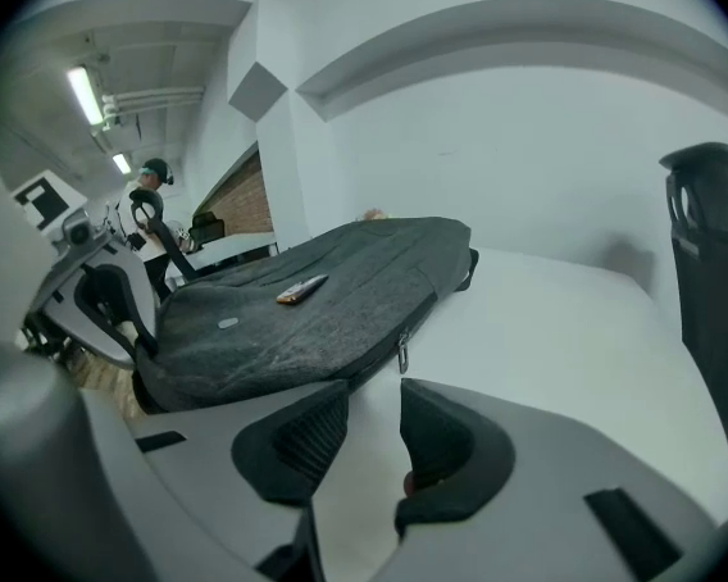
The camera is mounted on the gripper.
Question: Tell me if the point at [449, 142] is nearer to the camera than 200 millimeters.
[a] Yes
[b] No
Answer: b

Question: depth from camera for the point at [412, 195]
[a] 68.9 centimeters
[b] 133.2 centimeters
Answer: a

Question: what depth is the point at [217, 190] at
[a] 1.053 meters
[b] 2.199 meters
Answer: b

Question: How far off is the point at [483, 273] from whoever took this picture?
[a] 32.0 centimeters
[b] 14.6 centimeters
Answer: a

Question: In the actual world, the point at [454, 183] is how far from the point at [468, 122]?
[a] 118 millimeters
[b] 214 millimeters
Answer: b

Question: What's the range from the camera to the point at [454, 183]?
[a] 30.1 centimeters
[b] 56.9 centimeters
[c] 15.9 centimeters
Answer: b

